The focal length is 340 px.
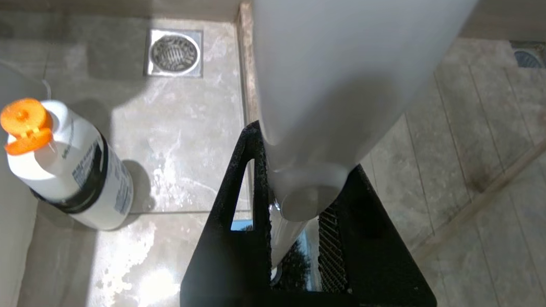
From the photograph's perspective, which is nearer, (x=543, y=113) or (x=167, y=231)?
(x=167, y=231)

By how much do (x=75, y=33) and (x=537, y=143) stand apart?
0.88m

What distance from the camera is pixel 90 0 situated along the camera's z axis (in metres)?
0.56

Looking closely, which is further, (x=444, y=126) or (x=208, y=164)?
(x=444, y=126)

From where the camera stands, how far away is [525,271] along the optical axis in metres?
0.55

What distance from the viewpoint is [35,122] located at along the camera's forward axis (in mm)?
246

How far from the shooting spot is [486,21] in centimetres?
69.4

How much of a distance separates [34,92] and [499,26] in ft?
2.89

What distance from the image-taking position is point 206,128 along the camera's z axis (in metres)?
0.56

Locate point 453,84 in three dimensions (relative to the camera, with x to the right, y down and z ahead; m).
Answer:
(0.358, -0.138, 0.677)

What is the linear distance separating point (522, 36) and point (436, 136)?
365 millimetres

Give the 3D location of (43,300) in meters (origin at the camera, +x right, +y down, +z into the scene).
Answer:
(-0.300, 0.193, 0.424)

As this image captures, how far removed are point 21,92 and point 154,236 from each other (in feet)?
0.89

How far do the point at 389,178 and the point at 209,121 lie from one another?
31.5 cm

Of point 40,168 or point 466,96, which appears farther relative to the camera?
point 466,96

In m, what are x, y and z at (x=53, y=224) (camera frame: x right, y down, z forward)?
(-0.309, 0.100, 0.458)

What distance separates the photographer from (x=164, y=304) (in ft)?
1.48

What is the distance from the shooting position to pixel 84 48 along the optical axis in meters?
0.57

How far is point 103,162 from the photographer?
35.3 centimetres

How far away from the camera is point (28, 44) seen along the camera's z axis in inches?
21.53

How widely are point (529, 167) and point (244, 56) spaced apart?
0.56m

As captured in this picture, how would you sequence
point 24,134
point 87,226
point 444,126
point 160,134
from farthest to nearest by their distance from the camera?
1. point 444,126
2. point 160,134
3. point 87,226
4. point 24,134

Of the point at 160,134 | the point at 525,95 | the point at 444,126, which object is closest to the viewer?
the point at 160,134
